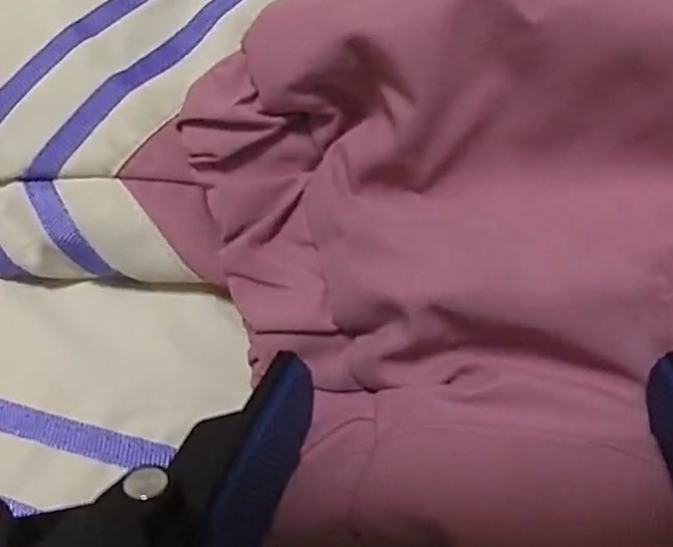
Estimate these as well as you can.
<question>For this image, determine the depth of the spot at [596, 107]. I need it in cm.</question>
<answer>About 10.8cm</answer>
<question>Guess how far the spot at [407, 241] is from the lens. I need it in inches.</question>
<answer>About 4.6in</answer>
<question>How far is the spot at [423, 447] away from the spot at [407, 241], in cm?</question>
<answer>About 3.9cm</answer>
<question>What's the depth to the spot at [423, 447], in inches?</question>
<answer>About 4.0in</answer>
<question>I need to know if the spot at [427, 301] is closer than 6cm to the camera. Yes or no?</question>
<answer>No</answer>
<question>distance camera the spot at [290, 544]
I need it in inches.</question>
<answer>About 3.9in</answer>
